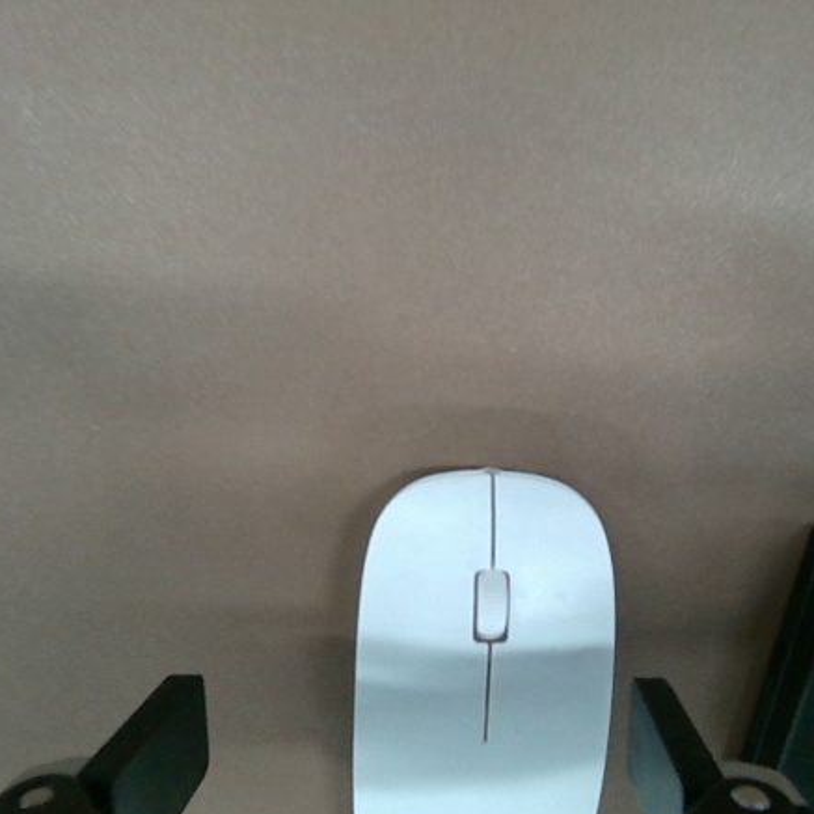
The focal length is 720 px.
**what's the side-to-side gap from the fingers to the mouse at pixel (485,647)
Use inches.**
0.6 to the right

